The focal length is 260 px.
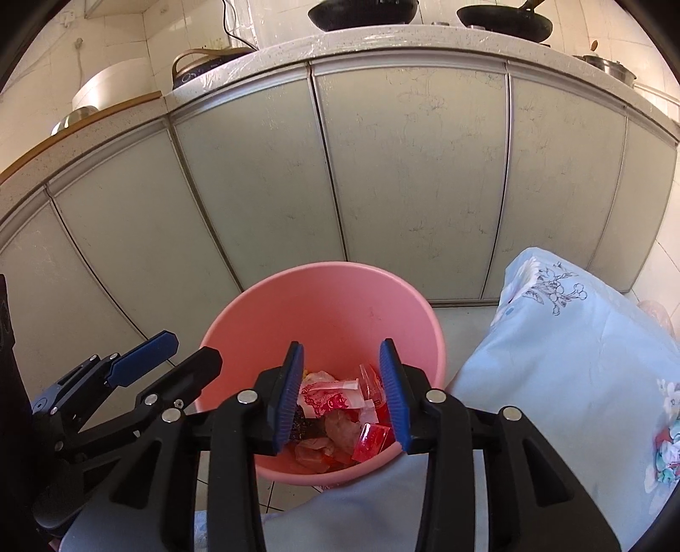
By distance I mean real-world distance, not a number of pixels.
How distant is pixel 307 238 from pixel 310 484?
59.8cm

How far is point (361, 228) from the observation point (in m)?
0.627

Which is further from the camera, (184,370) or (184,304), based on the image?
(184,304)

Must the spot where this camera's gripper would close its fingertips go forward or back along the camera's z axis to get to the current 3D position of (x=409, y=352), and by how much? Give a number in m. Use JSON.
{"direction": "forward", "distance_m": 0.126}

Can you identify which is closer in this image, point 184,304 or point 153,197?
point 153,197

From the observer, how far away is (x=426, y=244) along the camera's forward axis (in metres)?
0.628

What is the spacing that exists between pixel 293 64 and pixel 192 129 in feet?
0.956

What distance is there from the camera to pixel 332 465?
284 millimetres

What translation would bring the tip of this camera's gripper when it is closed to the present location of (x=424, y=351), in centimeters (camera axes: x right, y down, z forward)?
(7.2, 2.6, 8.7)

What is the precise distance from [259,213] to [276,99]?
11.68 inches

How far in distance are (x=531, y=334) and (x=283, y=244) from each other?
62.5cm

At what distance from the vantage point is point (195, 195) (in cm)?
60.8

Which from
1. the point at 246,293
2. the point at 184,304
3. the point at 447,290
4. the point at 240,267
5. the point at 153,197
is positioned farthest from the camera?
the point at 240,267

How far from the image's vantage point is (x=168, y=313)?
522 millimetres

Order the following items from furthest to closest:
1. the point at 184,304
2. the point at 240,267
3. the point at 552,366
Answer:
the point at 240,267
the point at 184,304
the point at 552,366

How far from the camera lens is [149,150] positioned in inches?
16.82

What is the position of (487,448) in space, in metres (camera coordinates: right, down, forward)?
(0.048, 0.055, 0.063)

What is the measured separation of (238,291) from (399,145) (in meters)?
0.662

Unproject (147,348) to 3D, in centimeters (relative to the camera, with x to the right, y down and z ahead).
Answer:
(-12.5, 4.4, 13.2)

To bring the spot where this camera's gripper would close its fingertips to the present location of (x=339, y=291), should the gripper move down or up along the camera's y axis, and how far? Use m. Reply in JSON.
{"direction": "up", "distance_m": 0.024}

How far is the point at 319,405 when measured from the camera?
0.308 metres

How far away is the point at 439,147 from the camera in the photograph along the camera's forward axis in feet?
1.505

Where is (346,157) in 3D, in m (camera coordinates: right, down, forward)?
(0.011, -0.259, 0.509)

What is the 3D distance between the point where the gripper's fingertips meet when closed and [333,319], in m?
0.197

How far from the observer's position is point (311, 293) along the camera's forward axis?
30.5 cm

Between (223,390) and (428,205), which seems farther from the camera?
(428,205)

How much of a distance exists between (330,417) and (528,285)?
0.280m
